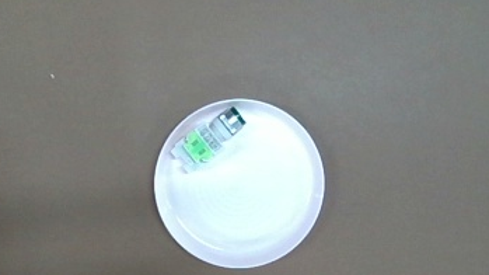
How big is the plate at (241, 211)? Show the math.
True size ≈ 18.3 cm
Edges: (154, 183), (322, 183)
Size in the image = 322 - 154 = 168 px
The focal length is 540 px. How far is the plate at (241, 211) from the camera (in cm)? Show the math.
Distance = focal length × true size / size in the image = 540 × 18.3 / 168 = 58.8 cm
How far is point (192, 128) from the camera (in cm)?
58.4
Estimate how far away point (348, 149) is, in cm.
59.5
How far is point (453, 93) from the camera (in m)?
0.582
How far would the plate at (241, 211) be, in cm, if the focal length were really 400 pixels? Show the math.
Distance = focal length × true size / size in the image = 400 × 18.3 / 168 = 43.6 cm
